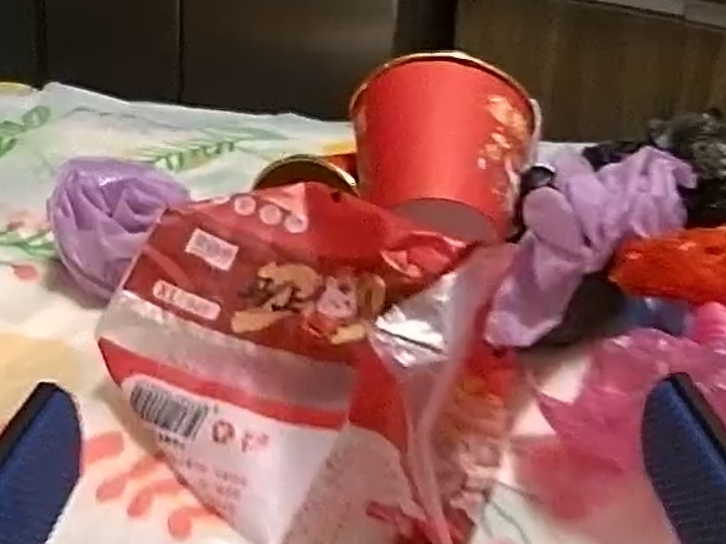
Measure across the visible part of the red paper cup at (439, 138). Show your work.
Actual span ~ 7.9 cm
Opposite edges: (350, 107), (525, 169)
Span in pixels = sqrt((525 - 350)**2 + (169 - 107)**2) = 186 px
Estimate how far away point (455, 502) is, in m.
0.216
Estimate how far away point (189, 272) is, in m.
0.260
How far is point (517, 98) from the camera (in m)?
0.319
